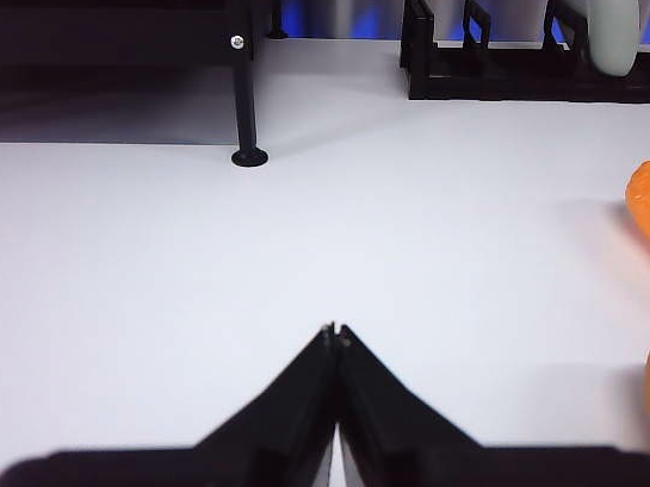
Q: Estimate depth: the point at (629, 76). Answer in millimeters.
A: 553
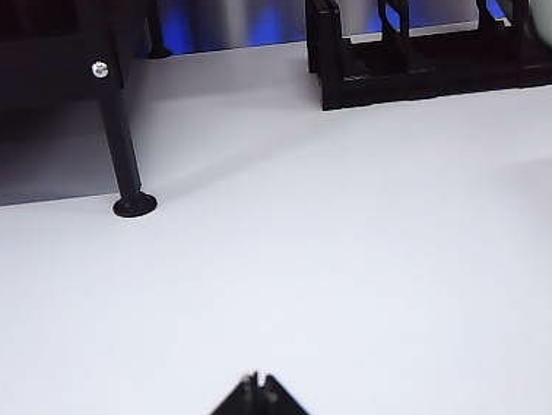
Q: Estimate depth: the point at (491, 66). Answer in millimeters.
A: 562
